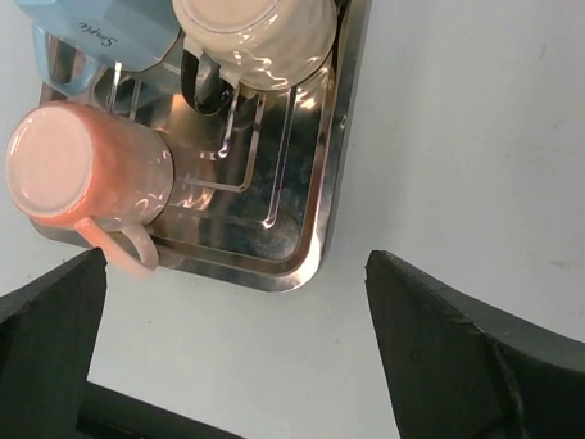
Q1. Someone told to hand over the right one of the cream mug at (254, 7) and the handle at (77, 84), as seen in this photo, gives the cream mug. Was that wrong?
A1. No.

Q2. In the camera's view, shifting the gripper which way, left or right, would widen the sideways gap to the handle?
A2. Right.

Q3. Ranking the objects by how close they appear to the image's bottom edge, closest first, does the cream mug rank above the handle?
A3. No.

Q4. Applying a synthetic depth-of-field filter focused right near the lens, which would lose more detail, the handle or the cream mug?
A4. The handle.

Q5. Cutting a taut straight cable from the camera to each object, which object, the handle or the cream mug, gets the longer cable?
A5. The handle.

